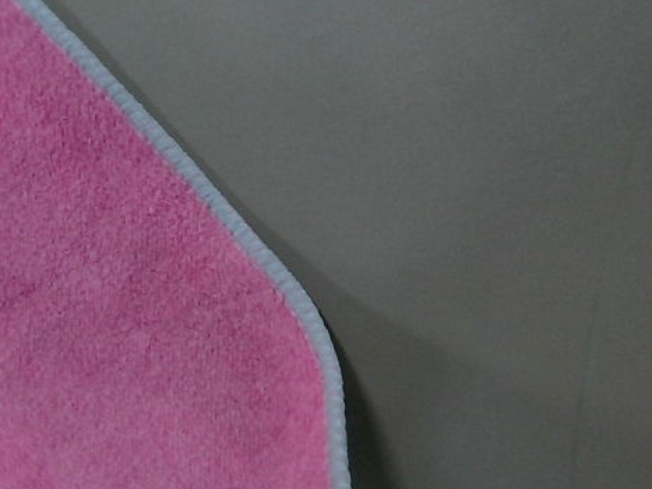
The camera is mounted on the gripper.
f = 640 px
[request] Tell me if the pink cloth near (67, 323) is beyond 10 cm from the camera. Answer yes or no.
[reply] Yes
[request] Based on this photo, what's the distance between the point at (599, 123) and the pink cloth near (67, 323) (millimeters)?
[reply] They're about 180 mm apart.
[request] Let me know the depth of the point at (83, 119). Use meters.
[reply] Depth: 0.217 m.
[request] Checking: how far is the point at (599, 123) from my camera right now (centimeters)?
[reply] I'd say 18.0 cm.
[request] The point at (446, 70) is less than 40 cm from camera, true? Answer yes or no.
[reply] Yes
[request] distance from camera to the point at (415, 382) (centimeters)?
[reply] Its depth is about 19.9 cm.
